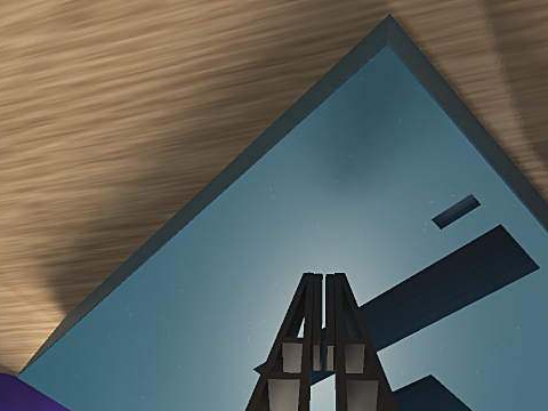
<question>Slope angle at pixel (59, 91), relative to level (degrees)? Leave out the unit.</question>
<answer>0</answer>
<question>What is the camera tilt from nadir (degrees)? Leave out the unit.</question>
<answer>35</answer>
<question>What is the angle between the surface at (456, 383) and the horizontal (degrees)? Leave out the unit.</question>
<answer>0</answer>
